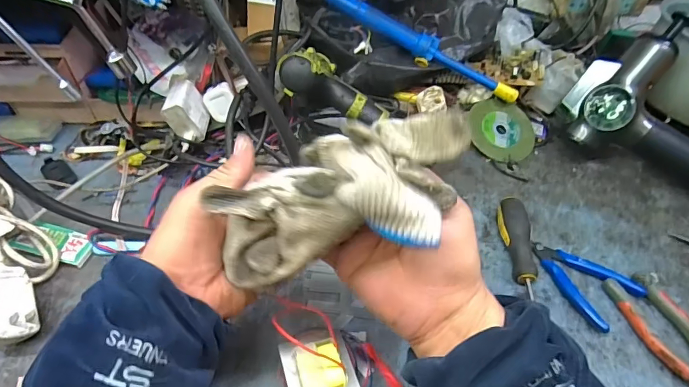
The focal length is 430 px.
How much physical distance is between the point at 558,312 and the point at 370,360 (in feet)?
0.681

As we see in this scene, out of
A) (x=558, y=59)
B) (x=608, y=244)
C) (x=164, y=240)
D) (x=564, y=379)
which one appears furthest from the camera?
(x=558, y=59)

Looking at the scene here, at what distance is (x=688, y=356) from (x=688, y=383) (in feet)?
0.111

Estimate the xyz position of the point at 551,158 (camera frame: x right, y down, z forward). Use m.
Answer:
(0.299, -0.050, 0.617)

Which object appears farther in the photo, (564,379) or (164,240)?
(164,240)

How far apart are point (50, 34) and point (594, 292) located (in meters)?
0.700

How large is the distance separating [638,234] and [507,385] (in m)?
0.387

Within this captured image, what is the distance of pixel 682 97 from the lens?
1.980 ft

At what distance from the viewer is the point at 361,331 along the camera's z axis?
42.3 cm

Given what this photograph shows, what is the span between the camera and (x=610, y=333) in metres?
0.432

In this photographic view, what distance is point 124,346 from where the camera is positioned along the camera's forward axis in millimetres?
259

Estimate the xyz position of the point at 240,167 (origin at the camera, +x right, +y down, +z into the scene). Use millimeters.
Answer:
(-75, -19, 308)

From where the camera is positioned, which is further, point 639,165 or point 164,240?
point 639,165

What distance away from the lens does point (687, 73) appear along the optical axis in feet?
1.908

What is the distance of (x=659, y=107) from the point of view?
0.624 meters

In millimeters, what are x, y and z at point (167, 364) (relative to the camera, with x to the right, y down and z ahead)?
(-112, 108, 268)

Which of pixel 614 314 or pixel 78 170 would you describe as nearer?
pixel 614 314

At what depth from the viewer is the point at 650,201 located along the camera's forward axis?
562 millimetres

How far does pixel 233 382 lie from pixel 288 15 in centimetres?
57.5

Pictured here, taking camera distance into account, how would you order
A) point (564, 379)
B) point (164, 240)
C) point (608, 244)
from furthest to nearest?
point (608, 244) > point (164, 240) > point (564, 379)

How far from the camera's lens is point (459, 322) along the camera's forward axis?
0.284 meters

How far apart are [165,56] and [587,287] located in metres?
0.602

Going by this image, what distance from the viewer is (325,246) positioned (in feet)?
0.907
